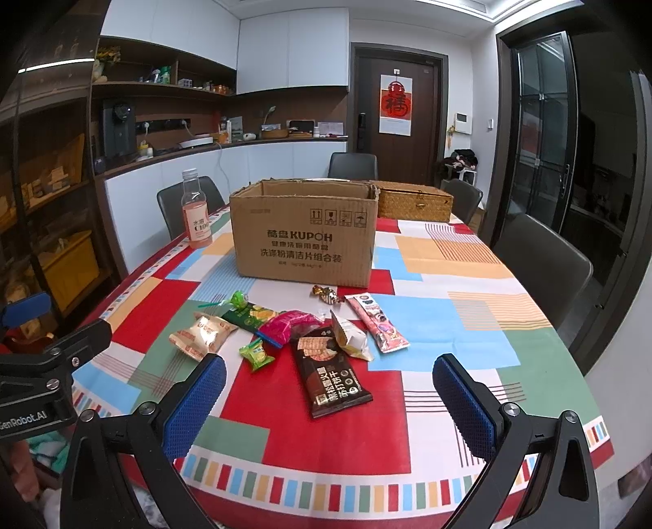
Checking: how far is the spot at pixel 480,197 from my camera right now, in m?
~0.774 m

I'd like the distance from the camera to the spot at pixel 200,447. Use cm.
~18.0 cm

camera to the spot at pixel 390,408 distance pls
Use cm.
~23.2 cm

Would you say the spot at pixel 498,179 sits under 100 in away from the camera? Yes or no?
Yes

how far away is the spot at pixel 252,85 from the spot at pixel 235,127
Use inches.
~22.5 in

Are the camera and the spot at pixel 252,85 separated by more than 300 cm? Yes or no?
No

